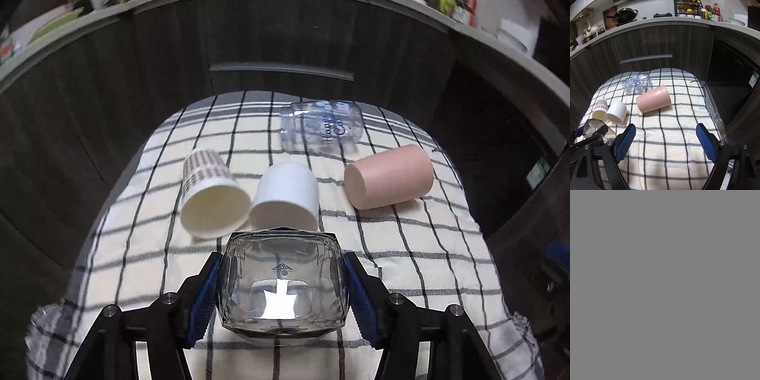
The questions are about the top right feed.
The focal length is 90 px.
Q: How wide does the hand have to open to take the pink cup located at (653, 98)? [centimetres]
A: 6.7 centimetres wide.
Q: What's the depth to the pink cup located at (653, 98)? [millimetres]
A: Roughly 278 millimetres from the viewpoint.
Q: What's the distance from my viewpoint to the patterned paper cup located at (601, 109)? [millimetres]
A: Somewhere near 254 millimetres.
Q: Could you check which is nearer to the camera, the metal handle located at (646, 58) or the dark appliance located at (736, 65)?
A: The dark appliance is the nearer one.
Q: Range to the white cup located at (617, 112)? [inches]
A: Looks like 9.8 inches.
